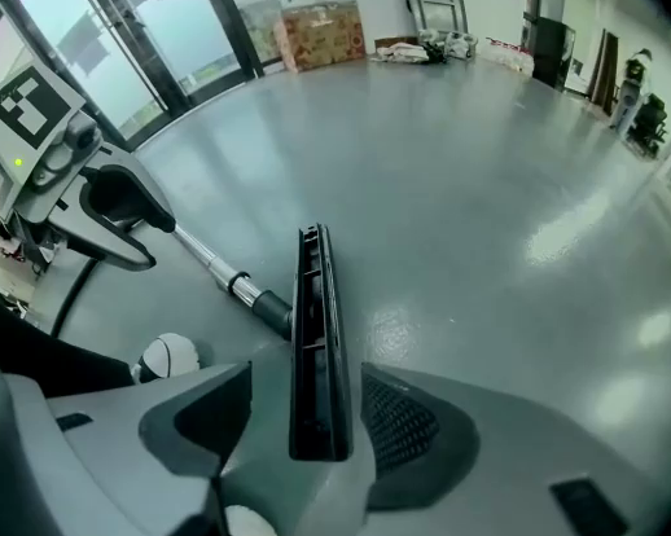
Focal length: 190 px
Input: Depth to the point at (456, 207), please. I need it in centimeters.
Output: About 30.9cm.
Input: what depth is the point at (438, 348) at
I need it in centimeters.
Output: The camera is 21.5cm from the point at (438, 348).
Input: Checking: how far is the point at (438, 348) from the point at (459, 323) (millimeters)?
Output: Straight line: 43mm.
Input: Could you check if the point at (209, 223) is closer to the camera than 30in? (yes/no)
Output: yes
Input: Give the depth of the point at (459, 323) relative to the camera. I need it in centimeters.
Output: Depth: 22.6cm.
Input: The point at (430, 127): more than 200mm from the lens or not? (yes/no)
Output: yes
